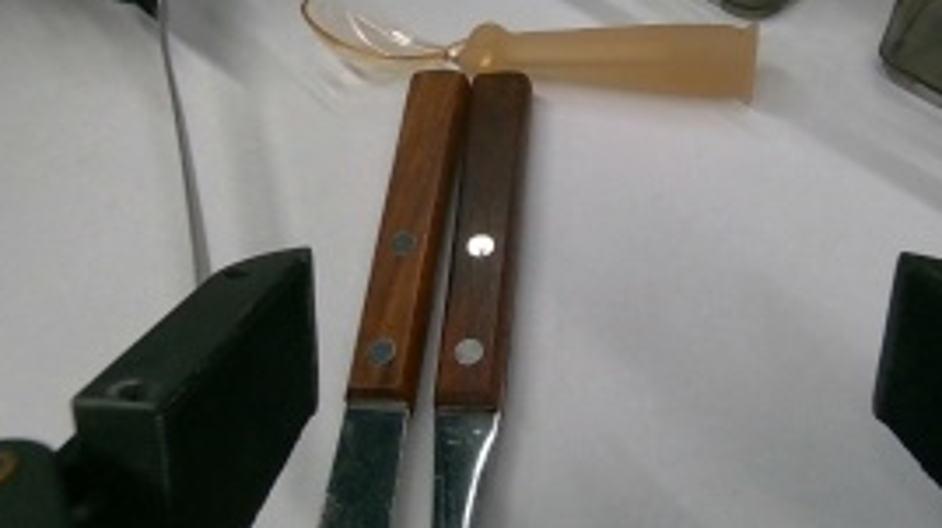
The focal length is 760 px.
Grasp planning: width of the knife handle at 421,183? (in cm) 1.5 cm, roughly.
Find the distance between the knife handle at 421,183 and the camera. (in cm) Depth: 18.0 cm.
